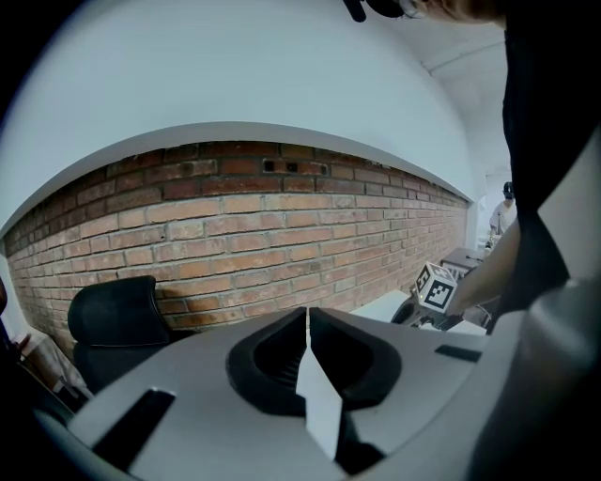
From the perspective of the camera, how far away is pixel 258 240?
17.07 inches

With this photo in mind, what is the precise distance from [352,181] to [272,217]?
0.355 m

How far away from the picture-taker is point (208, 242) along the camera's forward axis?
37.7cm

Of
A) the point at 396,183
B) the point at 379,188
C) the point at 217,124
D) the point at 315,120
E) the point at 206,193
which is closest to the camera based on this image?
the point at 217,124

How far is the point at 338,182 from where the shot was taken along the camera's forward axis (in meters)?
0.513

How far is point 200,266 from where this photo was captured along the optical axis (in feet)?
1.229

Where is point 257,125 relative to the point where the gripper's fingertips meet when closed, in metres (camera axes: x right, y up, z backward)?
(-0.108, 0.314, -0.154)

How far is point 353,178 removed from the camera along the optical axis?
1.760 feet

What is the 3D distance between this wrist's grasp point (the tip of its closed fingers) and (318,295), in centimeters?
47.4

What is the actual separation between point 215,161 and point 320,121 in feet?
1.032

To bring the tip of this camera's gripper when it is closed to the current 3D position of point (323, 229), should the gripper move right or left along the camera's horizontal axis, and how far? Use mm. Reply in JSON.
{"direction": "right", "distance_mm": 72}

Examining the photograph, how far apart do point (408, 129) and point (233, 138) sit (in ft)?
2.351

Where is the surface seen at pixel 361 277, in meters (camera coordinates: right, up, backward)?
(0.279, -0.177, -0.629)

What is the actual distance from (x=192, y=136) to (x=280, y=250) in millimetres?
407

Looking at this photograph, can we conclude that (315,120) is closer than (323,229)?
Yes

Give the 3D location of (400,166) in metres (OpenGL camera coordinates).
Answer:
(0.460, 0.342, -0.541)

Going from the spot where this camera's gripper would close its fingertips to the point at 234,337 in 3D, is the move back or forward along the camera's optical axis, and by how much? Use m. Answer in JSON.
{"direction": "back", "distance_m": 0.048}

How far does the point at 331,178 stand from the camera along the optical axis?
0.500 meters

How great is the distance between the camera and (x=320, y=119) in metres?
0.302

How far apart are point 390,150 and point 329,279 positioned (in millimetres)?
543

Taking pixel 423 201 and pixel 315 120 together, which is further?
pixel 423 201

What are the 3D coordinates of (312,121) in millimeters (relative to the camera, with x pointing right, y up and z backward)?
(26, 297, -295)

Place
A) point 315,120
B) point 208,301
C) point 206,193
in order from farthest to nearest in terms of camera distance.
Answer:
point 208,301, point 206,193, point 315,120

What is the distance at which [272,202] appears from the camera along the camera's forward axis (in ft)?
1.423

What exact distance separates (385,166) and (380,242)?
1.257 ft

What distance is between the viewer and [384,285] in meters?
0.716
